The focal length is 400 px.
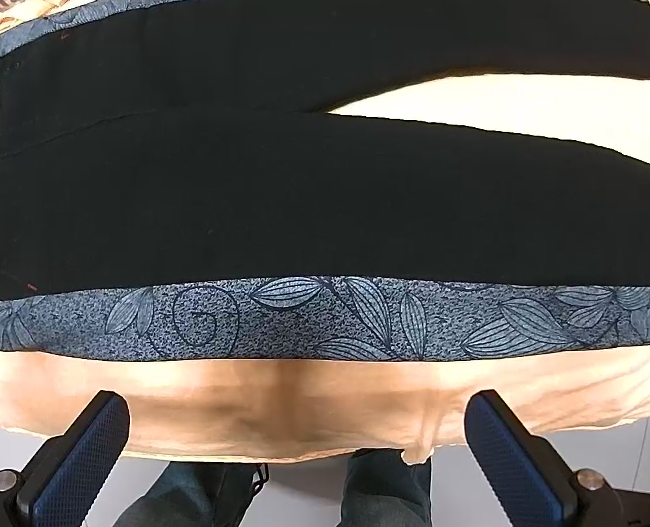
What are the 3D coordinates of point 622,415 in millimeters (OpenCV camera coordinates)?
(281, 134, 276)

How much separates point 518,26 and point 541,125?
102 mm

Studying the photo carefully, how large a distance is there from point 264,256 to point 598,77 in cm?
36.4

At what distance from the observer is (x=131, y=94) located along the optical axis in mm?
299

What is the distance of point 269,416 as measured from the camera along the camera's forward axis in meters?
0.288

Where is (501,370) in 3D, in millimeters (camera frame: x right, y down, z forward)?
(132, 77, 268)

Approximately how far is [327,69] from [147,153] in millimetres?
161

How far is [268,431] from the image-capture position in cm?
29.0

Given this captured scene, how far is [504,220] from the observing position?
0.269 metres

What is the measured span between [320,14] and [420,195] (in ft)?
0.628

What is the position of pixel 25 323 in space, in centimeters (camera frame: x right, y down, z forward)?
(-25.6, 4.9, 27.0)

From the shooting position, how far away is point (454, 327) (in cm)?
26.3

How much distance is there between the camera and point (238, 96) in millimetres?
299

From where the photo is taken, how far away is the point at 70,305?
274 millimetres

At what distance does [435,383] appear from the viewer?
0.911 feet

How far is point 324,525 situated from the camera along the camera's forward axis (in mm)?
762

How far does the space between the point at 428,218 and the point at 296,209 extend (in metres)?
0.093

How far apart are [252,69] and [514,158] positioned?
22.3cm
